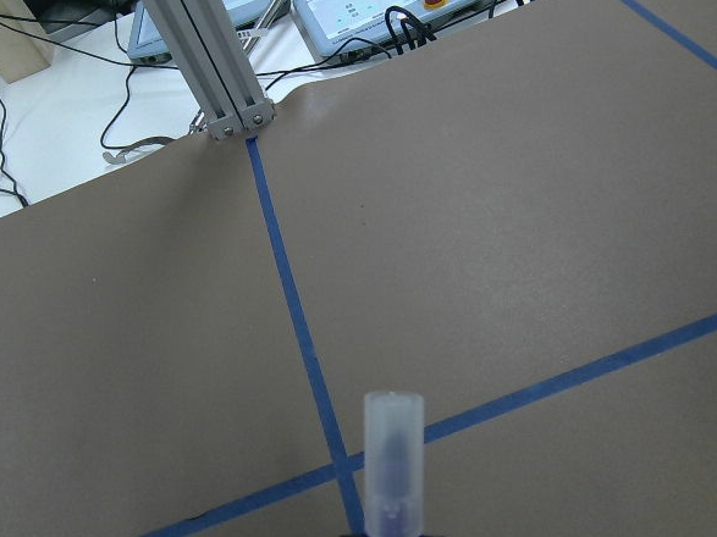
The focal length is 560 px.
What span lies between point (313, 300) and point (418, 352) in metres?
0.094

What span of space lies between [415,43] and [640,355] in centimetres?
48.9

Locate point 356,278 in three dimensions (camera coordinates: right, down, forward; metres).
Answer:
(-0.002, 0.008, 0.432)

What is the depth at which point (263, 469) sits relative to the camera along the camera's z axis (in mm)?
358

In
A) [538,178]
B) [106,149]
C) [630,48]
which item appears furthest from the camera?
[106,149]

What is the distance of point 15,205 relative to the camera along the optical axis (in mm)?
804

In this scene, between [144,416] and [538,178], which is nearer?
[144,416]

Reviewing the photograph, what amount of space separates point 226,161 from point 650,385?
1.373 feet

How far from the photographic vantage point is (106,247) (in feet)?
1.736

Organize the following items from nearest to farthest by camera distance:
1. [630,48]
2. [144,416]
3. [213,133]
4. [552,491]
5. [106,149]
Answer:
[552,491]
[144,416]
[630,48]
[213,133]
[106,149]

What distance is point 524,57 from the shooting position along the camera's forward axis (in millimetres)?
543

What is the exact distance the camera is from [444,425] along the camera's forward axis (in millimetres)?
346

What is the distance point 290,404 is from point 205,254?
0.571 ft

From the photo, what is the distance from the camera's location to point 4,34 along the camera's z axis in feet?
3.288

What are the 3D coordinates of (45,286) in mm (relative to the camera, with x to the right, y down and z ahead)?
(-291, 17, 518)

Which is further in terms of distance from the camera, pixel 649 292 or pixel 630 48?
pixel 630 48

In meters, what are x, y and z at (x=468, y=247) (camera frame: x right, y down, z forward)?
(0.082, -0.016, 0.424)

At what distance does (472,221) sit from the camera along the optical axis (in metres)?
0.438

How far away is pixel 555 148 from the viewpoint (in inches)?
18.19

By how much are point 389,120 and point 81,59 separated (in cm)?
79.3

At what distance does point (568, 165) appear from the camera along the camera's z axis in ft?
1.468

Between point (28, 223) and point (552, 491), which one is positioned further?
point (28, 223)

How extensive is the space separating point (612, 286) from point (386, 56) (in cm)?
51.2
